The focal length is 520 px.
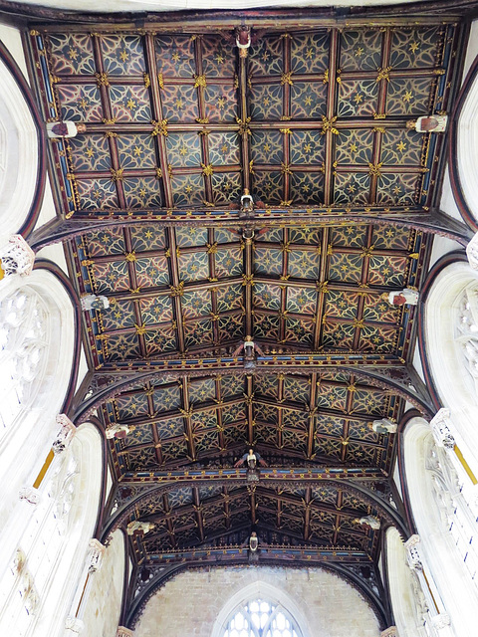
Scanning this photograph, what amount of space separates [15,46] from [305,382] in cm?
1057

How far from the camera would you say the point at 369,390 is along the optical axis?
14.3m

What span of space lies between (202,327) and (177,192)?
12.7 feet

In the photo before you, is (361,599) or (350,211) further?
(361,599)

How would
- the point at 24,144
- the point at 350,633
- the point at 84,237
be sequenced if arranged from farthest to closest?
the point at 350,633 → the point at 84,237 → the point at 24,144

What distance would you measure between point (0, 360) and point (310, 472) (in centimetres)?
939

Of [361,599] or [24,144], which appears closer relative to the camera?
[24,144]

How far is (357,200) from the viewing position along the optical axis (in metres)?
12.1

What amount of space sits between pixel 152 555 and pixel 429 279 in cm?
1292

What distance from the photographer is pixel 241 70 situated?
10664mm

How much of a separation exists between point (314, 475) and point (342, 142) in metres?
9.33

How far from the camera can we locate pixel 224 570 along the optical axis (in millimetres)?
17766

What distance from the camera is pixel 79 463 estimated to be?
13672 millimetres

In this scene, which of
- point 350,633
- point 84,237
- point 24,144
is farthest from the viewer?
point 350,633

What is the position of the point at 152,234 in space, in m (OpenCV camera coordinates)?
(-2.07, -2.02, 12.47)

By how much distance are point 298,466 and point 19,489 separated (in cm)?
864

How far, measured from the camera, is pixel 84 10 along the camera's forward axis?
30.2ft

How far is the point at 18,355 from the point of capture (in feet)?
34.5

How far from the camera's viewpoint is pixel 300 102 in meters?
11.1

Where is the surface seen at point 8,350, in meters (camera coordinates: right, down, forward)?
(-4.50, 0.63, 10.13)

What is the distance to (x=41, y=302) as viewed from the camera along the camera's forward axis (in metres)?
11.6

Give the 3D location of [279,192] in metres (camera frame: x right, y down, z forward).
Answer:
(0.98, -3.05, 12.58)

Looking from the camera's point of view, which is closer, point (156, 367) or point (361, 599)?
point (156, 367)
